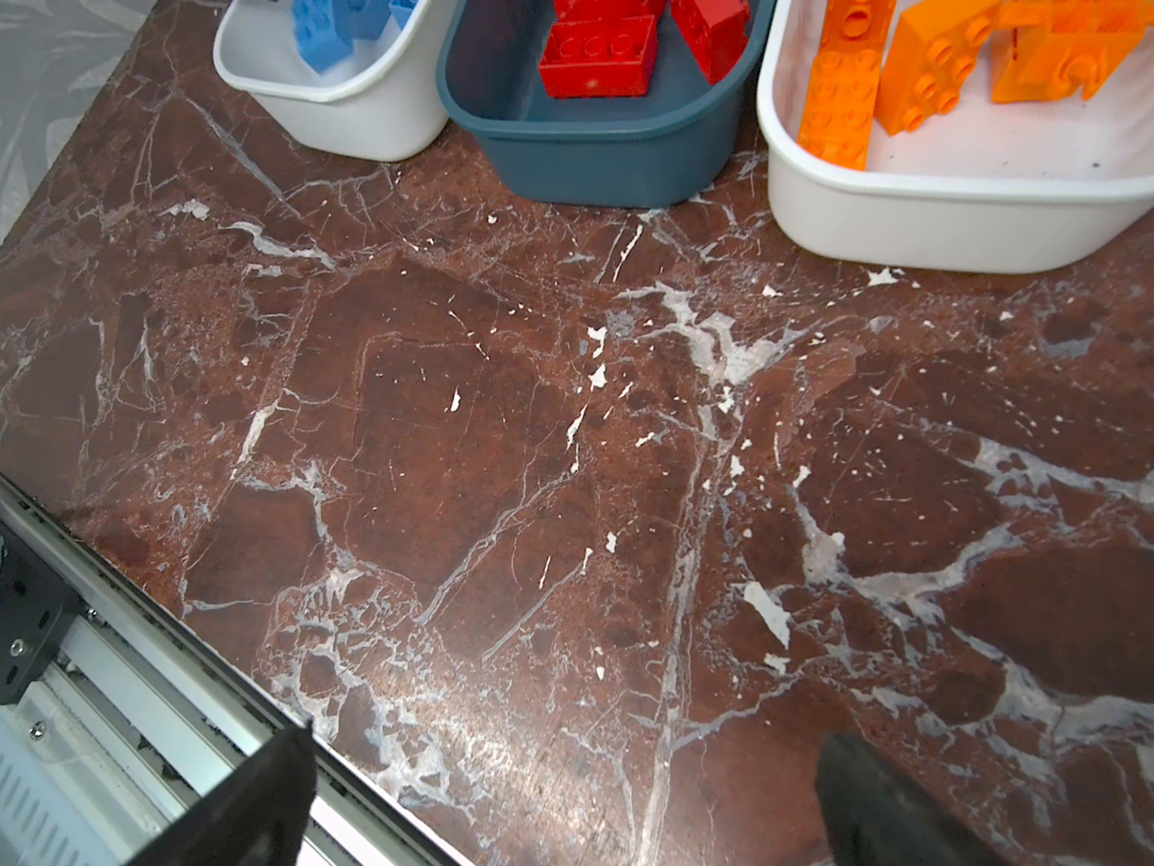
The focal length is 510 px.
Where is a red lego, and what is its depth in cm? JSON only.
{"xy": [600, 55], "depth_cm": 30.0}
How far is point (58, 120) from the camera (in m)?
0.54
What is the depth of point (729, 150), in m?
0.27
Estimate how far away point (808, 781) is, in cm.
20.3
